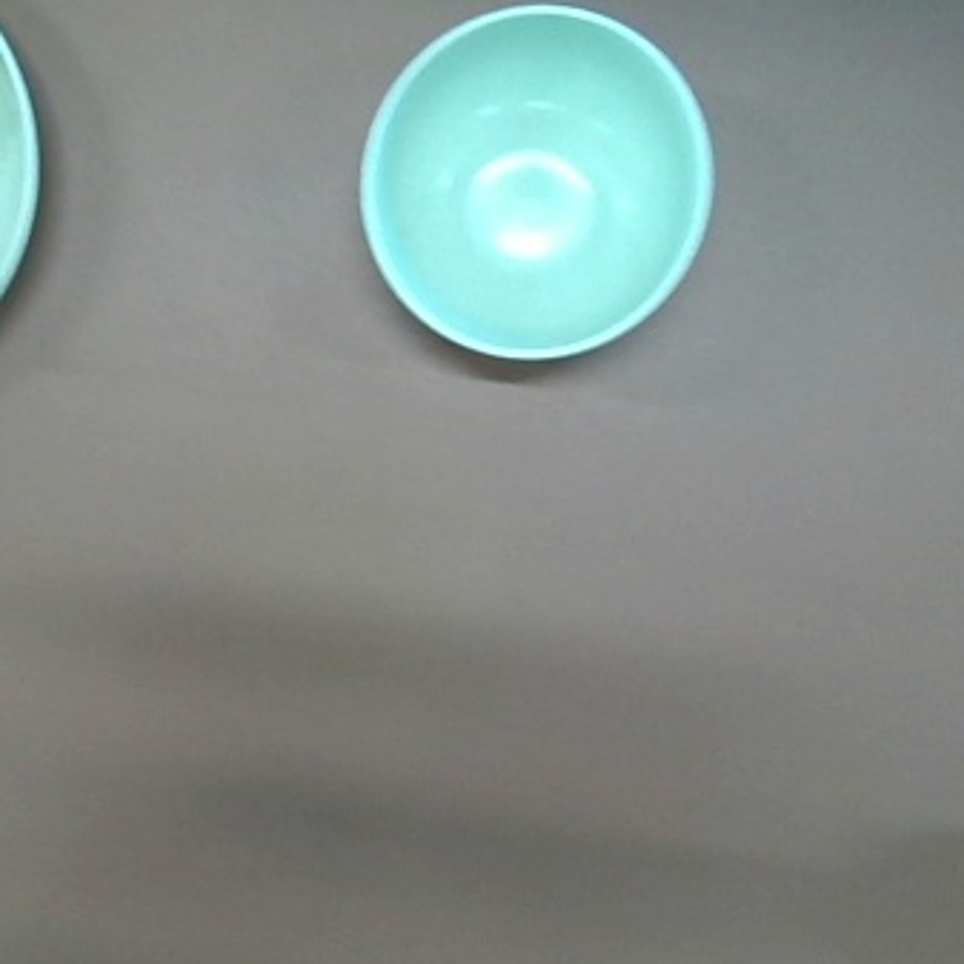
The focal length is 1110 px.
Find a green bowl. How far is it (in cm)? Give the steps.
Location: (539, 158)
Edges: (536, 7), (536, 358)
Size in the image = 358 - 7 = 351 px
True size: about 13.4 cm
Depth = focal length * true size / size in the image = 1110 * 13.4 / 351 = 42.4 cm
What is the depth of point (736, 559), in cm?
50.0
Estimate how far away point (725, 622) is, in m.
0.504
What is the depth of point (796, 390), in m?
0.486
